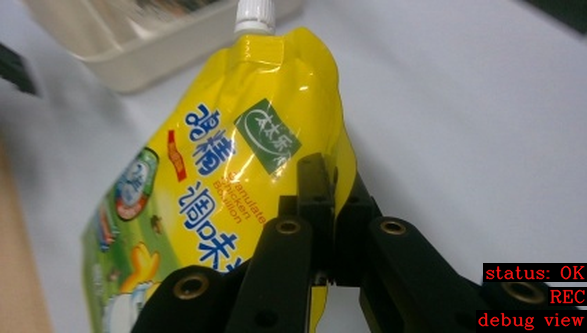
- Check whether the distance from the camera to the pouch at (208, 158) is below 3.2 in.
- No
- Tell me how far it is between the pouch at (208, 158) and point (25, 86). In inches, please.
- About 6.1 in
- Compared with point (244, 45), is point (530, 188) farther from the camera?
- Yes
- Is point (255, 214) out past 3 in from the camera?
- Yes
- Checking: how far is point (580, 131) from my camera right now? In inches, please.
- About 9.6 in
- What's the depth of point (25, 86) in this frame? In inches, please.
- About 7.5 in
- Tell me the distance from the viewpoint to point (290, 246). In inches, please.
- About 2.6 in
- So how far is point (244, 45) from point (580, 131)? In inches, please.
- About 10.9 in
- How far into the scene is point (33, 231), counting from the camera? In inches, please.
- About 8.7 in
